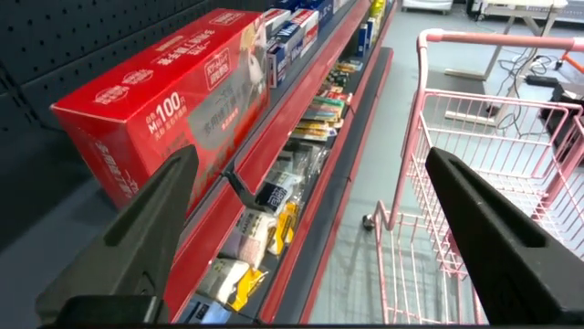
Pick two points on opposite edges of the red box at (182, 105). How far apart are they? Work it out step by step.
Physical size ≈ 12.8 cm
Edge pixels: (149, 48), (220, 169)
Size in the image = √((220 − 149)² + (169 − 48)²) = 140 px
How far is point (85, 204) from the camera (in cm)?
31.2
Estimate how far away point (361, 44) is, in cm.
140.5
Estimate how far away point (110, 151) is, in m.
0.218
